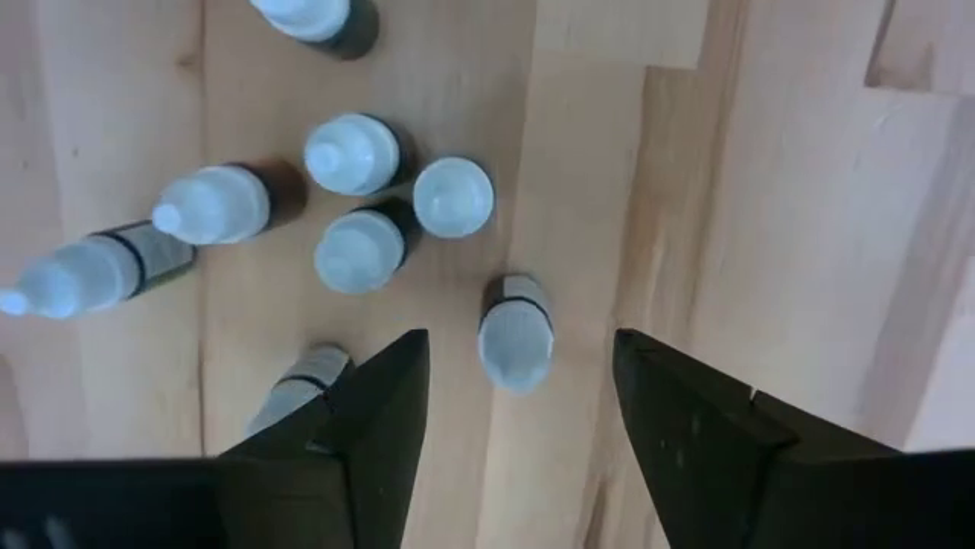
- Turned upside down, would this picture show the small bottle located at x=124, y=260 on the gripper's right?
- yes
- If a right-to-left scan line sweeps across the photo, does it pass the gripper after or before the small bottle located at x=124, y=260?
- before
